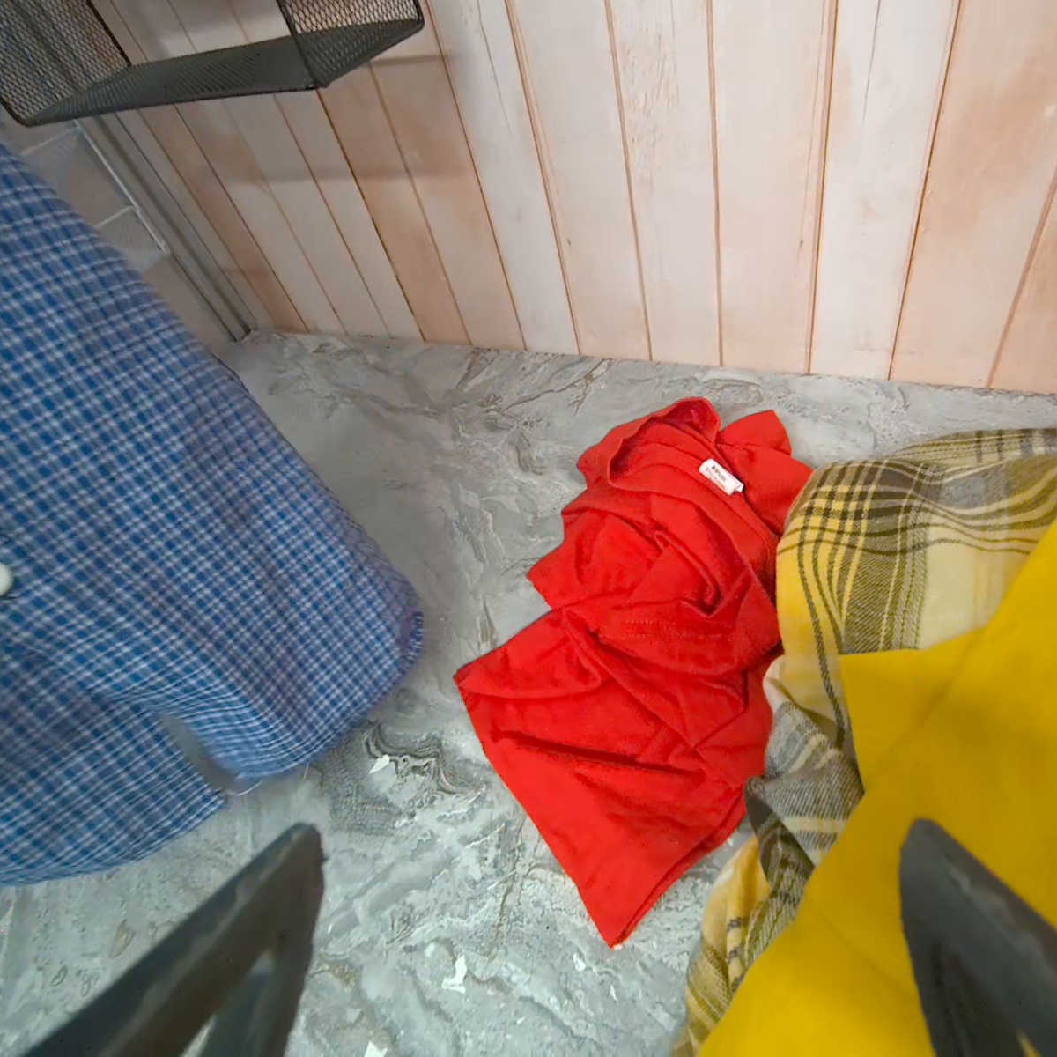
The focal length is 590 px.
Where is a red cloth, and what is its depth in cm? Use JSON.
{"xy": [617, 706], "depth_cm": 34.2}
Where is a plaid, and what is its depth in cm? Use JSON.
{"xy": [29, 427], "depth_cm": 20.1}
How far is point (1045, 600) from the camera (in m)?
0.188
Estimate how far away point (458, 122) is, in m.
0.481
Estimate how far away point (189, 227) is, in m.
0.682
